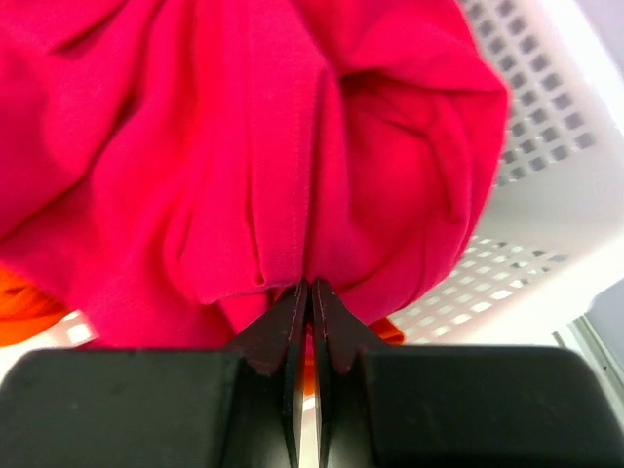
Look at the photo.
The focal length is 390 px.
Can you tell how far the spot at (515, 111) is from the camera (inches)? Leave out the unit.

8

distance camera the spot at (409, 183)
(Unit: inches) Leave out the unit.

7

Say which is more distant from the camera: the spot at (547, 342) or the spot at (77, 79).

spot at (547, 342)

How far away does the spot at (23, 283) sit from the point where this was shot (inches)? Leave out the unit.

5

